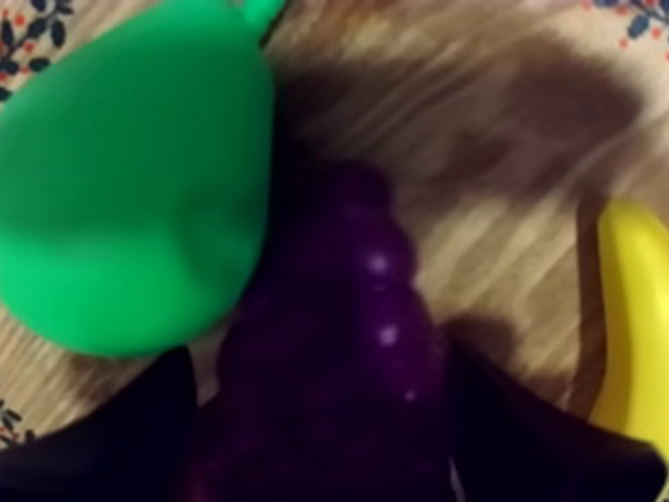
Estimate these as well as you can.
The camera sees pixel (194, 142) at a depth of 0.090 m.
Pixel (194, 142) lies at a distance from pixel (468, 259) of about 0.087 m.
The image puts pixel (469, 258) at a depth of 0.144 m.
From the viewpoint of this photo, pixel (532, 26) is 0.116 m away.
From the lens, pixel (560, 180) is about 0.134 m away.
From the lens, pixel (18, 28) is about 0.117 m away.
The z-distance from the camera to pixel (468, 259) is 0.145 m.
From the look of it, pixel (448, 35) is 0.121 m from the camera.
